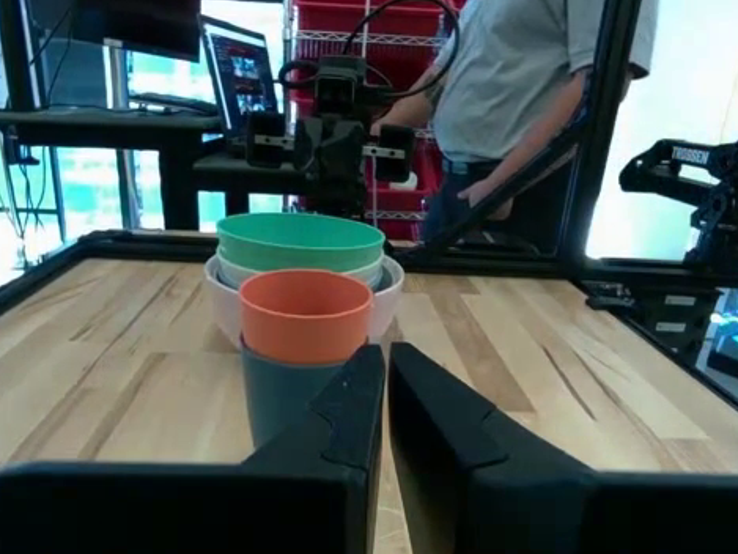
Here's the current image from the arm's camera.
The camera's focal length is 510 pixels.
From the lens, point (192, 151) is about 41.2 inches away.
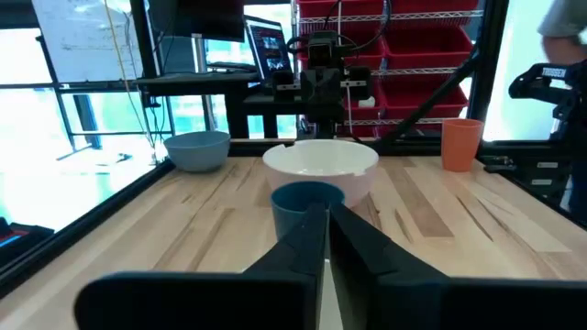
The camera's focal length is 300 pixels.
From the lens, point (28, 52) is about 117.1 inches away.
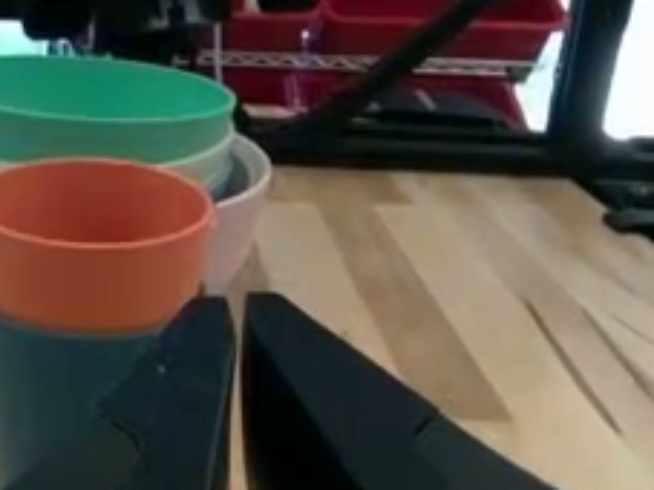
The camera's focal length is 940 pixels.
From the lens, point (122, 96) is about 19.2 inches away.
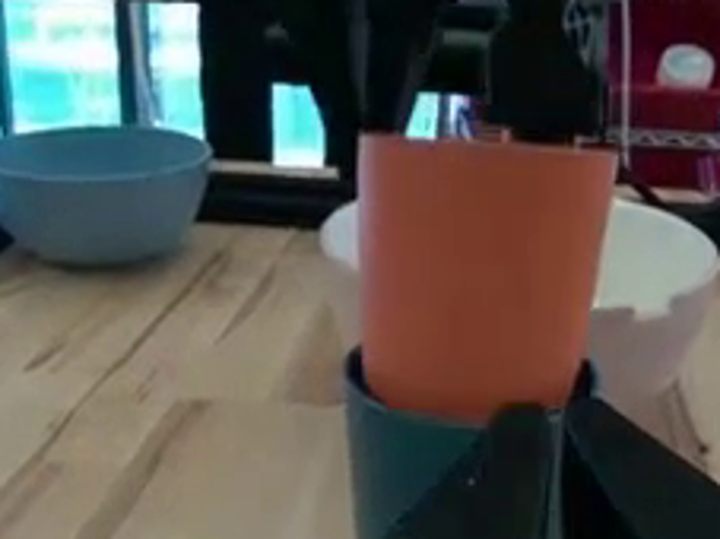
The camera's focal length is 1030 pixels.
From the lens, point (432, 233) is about 10.8 inches away.
